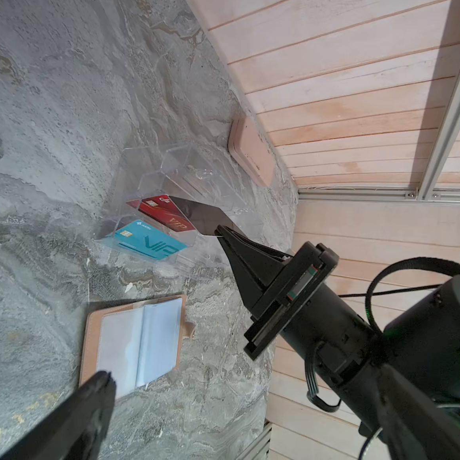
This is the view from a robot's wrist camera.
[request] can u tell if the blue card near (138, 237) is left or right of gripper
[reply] left
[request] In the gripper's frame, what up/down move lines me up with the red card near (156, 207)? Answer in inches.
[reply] 0.8 down
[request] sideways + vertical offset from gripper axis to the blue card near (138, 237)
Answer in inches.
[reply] 4.5 left, 2.0 down
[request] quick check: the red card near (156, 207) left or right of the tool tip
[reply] left
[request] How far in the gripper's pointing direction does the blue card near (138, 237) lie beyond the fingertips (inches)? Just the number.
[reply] 7.6
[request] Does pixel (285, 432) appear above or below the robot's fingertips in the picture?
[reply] below
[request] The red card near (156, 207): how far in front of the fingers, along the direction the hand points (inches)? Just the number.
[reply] 7.9
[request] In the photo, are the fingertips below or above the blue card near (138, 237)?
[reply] below
